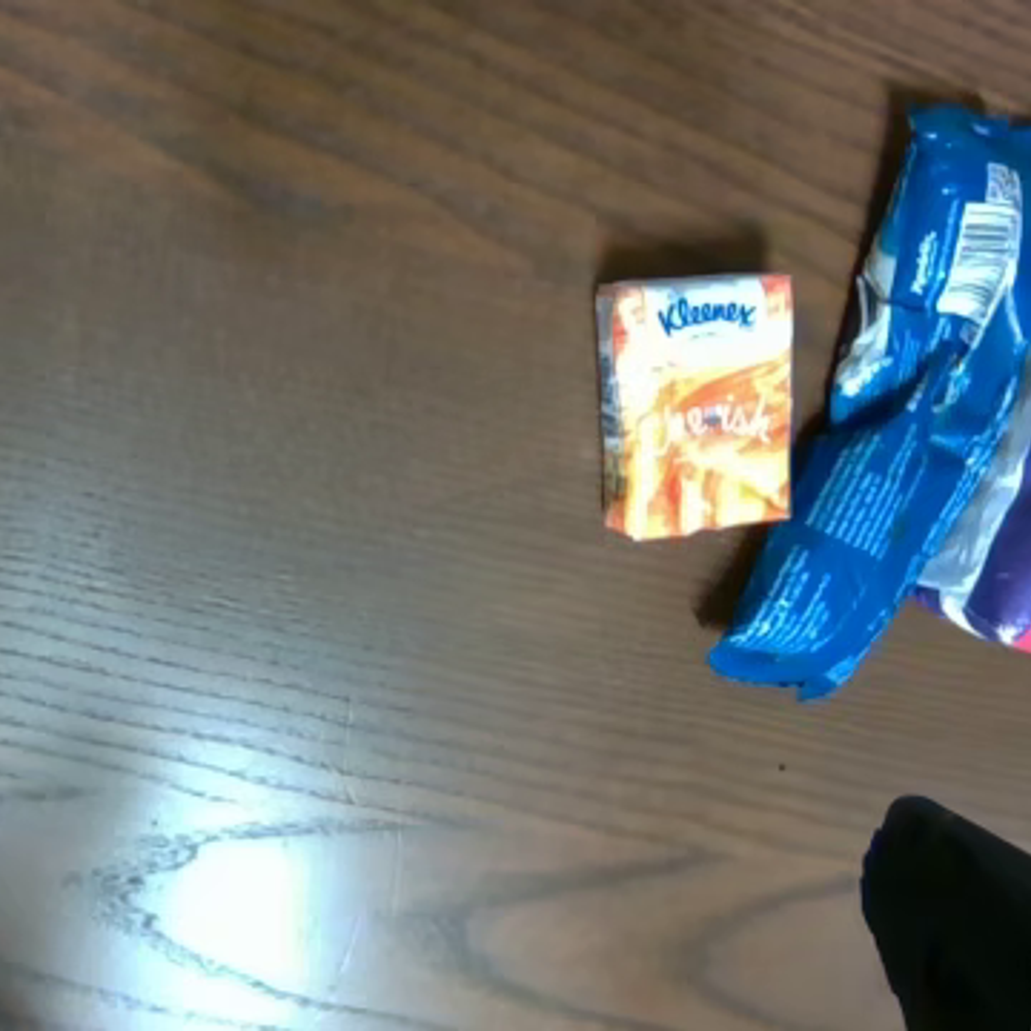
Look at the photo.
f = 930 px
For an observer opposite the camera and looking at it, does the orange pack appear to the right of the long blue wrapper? yes
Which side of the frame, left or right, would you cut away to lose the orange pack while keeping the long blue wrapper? left
